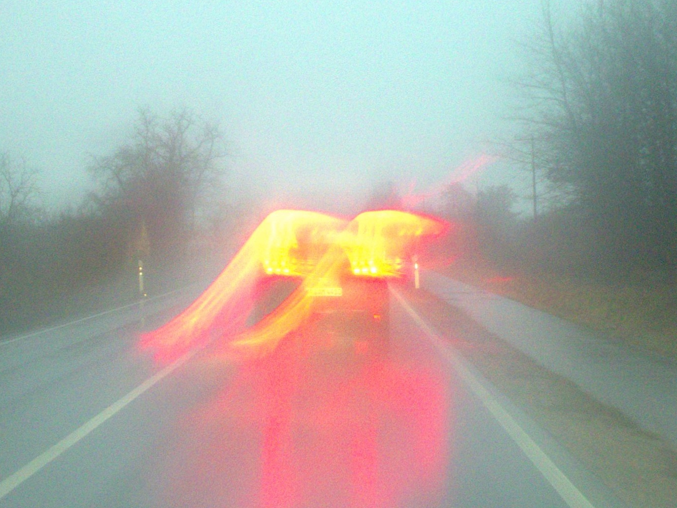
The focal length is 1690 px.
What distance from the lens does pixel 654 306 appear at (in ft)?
119

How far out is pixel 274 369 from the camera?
68.2ft

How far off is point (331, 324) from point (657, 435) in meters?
7.06

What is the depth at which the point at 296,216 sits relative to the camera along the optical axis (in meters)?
20.8

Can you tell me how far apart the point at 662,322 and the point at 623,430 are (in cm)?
1800

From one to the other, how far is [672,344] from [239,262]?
10.4 m

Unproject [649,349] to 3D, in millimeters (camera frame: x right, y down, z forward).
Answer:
(4999, 1534, 27210)

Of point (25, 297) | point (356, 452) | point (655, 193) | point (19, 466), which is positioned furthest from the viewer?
point (655, 193)

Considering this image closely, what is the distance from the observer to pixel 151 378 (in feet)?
57.3

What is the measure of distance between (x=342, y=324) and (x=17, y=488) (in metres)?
10.6

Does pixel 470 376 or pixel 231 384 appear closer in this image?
pixel 470 376

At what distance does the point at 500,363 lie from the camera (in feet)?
70.5

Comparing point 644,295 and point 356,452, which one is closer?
point 356,452

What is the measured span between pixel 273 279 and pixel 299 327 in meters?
0.66

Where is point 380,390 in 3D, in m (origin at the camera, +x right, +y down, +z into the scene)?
(0.52, 1.66, 20.74)

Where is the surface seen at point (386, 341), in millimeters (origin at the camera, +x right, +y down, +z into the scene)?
(597, 1068, 20759)

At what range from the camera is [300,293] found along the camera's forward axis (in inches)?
816

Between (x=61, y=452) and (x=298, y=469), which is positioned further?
(x=298, y=469)

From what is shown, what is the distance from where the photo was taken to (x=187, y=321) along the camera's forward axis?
2072 centimetres

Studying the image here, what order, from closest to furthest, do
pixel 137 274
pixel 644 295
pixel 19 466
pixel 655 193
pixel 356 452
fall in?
pixel 19 466
pixel 356 452
pixel 644 295
pixel 137 274
pixel 655 193

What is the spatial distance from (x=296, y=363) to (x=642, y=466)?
8.81 meters

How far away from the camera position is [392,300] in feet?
68.1

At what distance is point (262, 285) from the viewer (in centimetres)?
2080
